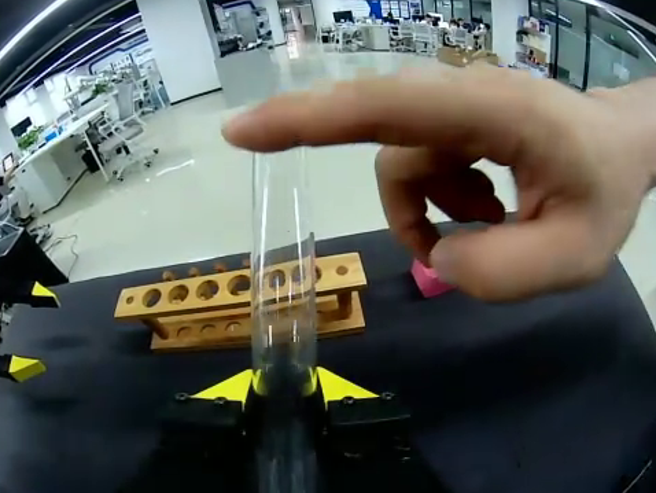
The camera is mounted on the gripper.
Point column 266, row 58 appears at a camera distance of 3.00 m.
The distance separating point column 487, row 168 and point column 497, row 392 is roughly 2.30 m.
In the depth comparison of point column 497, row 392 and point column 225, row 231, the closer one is point column 497, row 392.
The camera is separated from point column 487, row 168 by 2.06 m.
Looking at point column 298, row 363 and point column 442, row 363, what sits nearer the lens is point column 298, row 363.
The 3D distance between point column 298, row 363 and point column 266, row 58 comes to 3.83 m.
